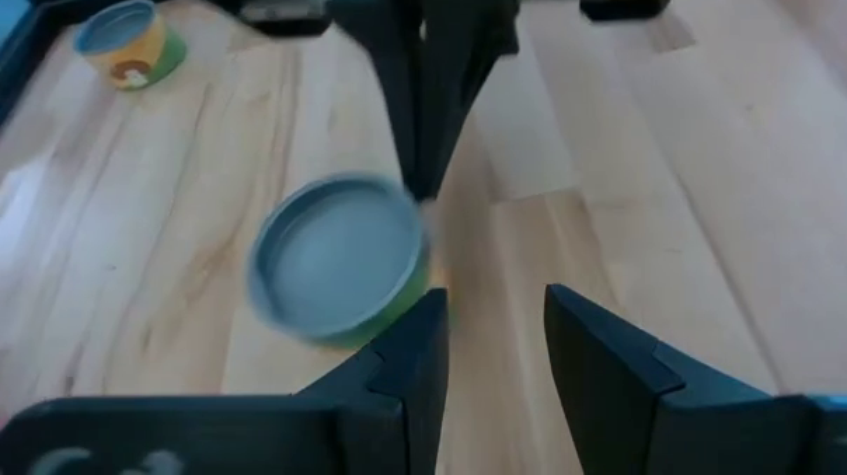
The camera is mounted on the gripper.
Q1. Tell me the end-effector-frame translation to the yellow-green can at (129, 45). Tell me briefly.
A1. Head 9.5 in to the left, 2.7 in up and 9.7 in forward.

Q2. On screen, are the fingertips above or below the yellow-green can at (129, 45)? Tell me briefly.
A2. The fingertips appear below the yellow-green can at (129, 45) in the image.

